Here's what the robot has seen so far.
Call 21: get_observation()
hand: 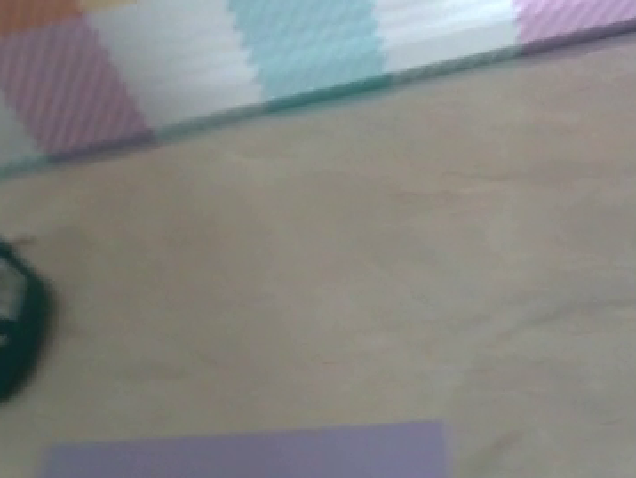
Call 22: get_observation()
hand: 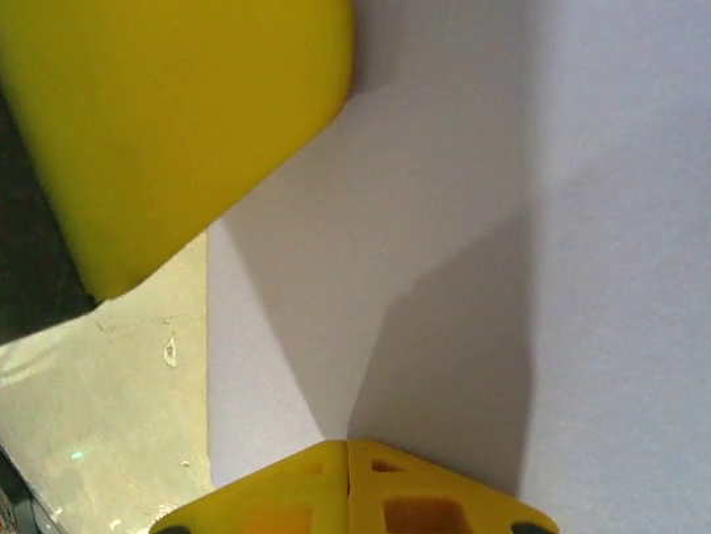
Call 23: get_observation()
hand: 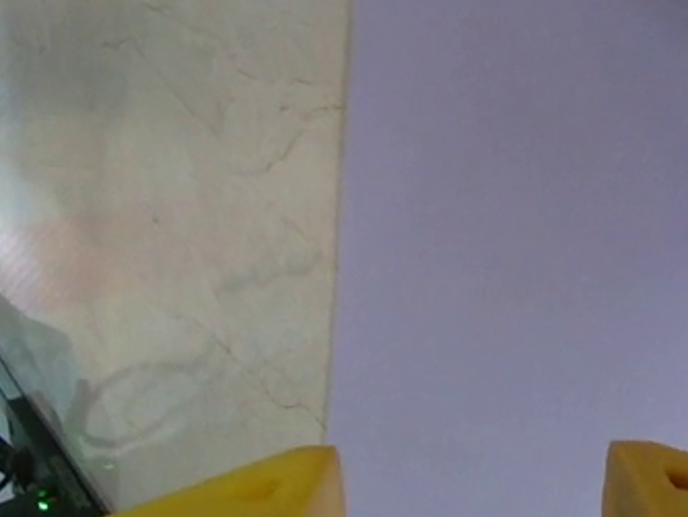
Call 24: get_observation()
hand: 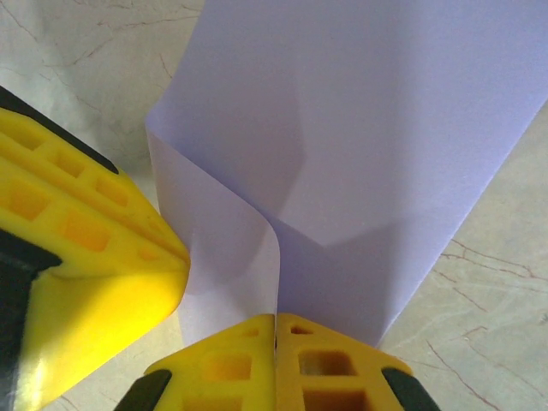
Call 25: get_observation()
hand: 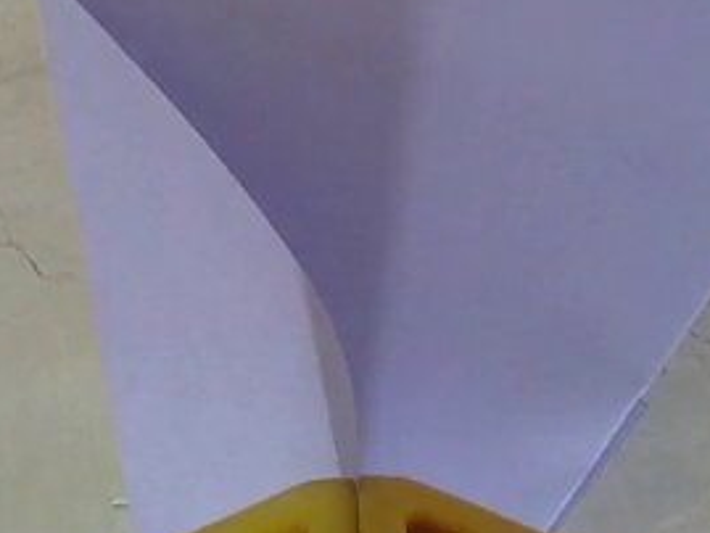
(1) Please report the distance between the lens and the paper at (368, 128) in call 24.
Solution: 3.3 inches
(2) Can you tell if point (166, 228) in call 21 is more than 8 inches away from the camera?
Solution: yes
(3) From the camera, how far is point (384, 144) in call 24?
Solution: 3.2 inches
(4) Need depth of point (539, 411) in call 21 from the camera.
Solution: 10.6 inches
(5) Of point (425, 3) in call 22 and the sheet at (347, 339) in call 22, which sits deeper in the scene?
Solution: the sheet at (347, 339) in call 22
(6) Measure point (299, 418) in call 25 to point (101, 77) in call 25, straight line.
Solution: 2.9 inches
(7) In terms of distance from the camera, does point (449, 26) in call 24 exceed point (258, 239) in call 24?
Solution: no
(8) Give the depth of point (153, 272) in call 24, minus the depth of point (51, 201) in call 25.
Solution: -5.1 inches
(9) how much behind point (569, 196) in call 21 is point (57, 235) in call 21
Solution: 3.8 inches
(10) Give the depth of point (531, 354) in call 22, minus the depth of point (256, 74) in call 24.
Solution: -1.2 inches
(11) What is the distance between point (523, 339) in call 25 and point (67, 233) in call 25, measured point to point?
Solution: 3.9 inches
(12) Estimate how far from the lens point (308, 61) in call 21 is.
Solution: 19.0 inches
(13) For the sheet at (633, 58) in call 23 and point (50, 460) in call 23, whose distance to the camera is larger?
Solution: point (50, 460) in call 23
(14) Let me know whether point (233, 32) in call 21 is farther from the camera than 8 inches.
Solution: yes
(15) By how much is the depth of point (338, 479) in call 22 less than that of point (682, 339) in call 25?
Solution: 2.5 inches
